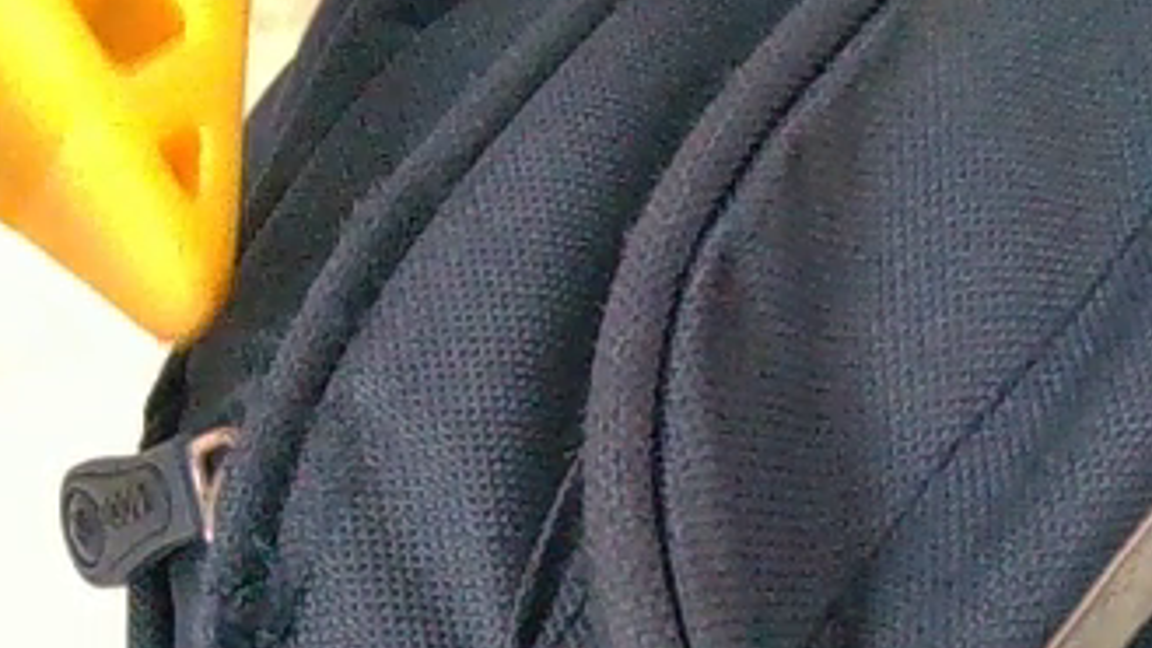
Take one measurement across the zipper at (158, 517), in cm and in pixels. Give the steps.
True span ≈ 1.0 cm
Opposite edges: (142, 454), (169, 555)
Apparent span = √((169 - 142)² + (555 - 454)²) = 105 px
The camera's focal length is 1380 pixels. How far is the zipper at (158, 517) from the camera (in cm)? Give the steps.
Distance from the camera = focal length × true span / apparent span = 1380 × 1.0 / 105 = 13.1 cm
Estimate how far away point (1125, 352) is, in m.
0.115
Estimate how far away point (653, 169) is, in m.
0.121
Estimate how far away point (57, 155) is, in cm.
12.3
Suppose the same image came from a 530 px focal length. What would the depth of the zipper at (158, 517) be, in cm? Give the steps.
Distance from the camera = focal length × true span / apparent span = 530 × 1.0 / 105 = 5.0 cm
